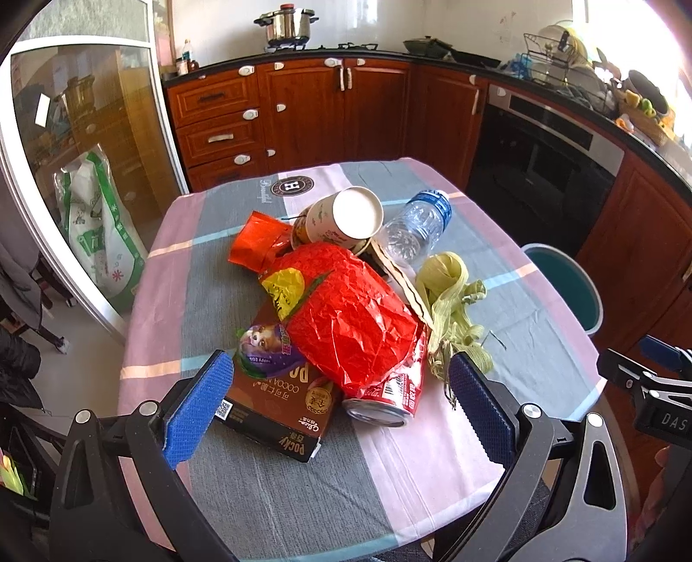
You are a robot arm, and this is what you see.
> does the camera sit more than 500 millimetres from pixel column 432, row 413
No
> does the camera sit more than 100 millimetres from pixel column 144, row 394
Yes
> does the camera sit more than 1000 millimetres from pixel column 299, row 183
No
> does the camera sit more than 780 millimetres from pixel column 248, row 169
Yes
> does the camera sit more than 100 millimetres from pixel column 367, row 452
Yes
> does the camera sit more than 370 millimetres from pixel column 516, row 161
Yes
